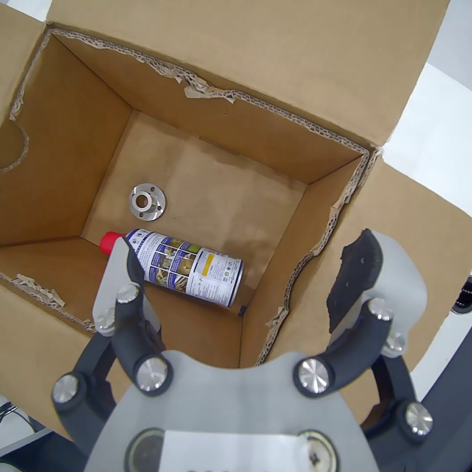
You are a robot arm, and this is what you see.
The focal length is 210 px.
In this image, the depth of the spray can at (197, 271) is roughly 10.1 inches.
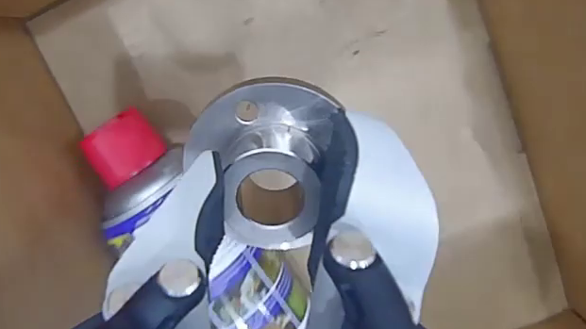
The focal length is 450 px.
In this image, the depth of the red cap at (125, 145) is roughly 8.0 inches.
